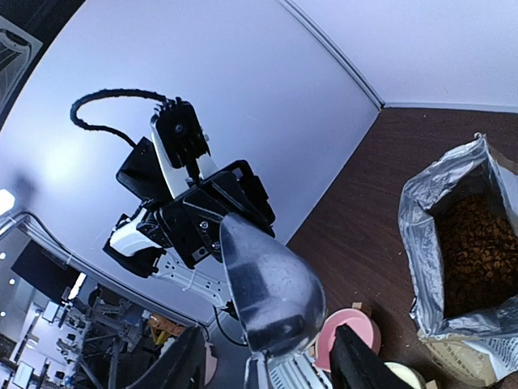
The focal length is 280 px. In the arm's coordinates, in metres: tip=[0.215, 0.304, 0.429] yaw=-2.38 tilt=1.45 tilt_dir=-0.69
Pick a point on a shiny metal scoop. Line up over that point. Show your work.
Shiny metal scoop: pixel (276, 289)
Going straight down, the gripper lands at: (268, 340)
Gap right in the image: about 0.009 m
Gap up in the image: about 0.018 m
Image right, in the arm's axes = (cos(yaw), sin(yaw)) = (cos(-2.38), sin(-2.38)) = (-0.724, -0.690)
Image up, in the arm's axes = (-sin(yaw), cos(yaw)) = (0.690, -0.724)
Move = gap right * image right + gap up * image up = 0.009 * (-0.724, -0.690) + 0.018 * (0.690, -0.724) = (0.006, -0.019) m
New position = tip + move = (0.215, 0.304) + (0.006, -0.019) = (0.221, 0.285) m
Distance to move = sqrt(0.006^2 + (-0.019)^2) = 0.01992 m
Lined up before the move (within 0.02 m)? 0.01992 < 0.02, so yes
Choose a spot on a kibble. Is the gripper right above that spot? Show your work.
Kibble: pixel (479, 242)
Going straight down, the gripper lands at: (268, 340)
Gap right in the image: about 0.105 m
Gap up in the image: about 0.114 m
Image right, in the arm's axes = (cos(yaw), sin(yaw)) = (cos(-2.38), sin(-2.38)) = (-0.724, -0.690)
Image up, in the arm's axes = (-sin(yaw), cos(yaw)) = (0.690, -0.724)
Move = gap right * image right + gap up * image up = 0.105 * (-0.724, -0.690) + 0.114 * (0.690, -0.724) = (0.003, -0.155) m
New position = tip + move = (0.215, 0.304) + (0.003, -0.155) = (0.218, 0.149) m
Distance to move = sqrt(0.003^2 + (-0.155)^2) = 0.155 m
Lined up (within 0.02 m)? 0.155 >= 0.02, so no
